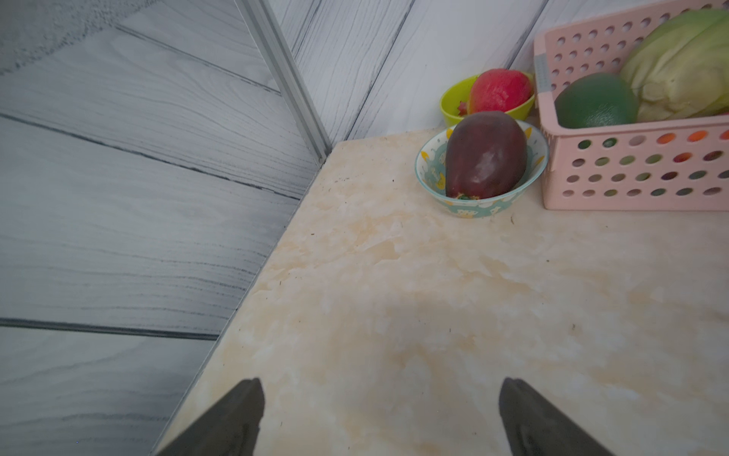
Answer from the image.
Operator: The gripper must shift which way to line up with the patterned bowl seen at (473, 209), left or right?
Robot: Should be right.
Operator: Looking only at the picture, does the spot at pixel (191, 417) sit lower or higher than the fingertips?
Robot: The spot at pixel (191, 417) is lower in the picture.
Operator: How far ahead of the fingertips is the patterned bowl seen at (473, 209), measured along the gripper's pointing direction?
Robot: Estimated 14.9 centimetres.
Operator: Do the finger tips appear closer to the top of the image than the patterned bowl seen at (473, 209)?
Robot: No.
